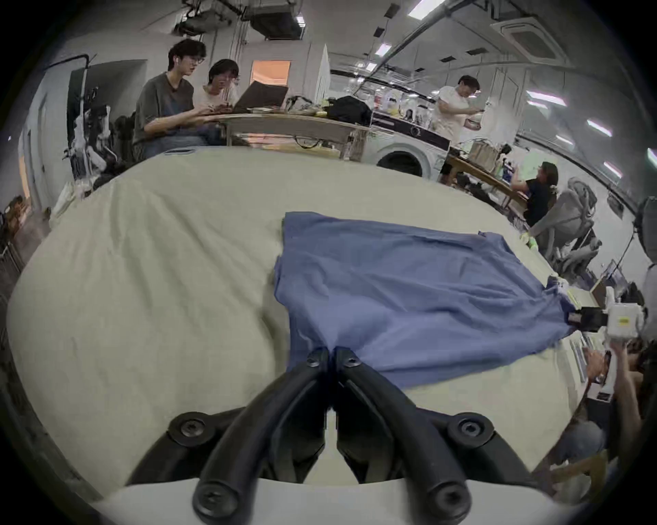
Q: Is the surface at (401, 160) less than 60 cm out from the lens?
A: No
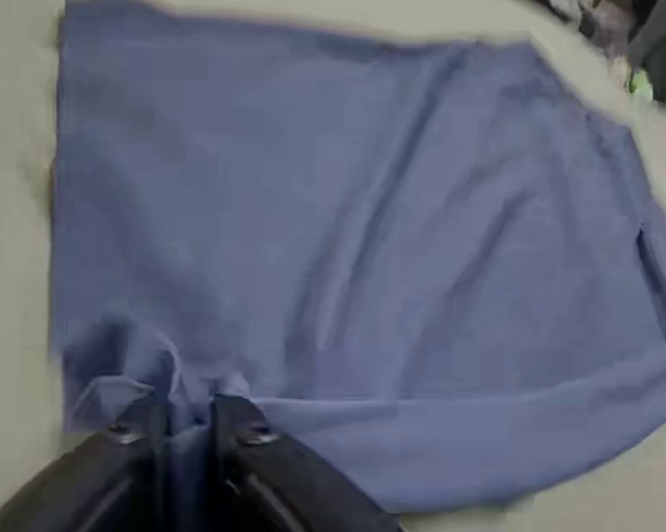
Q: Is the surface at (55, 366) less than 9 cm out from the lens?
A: No
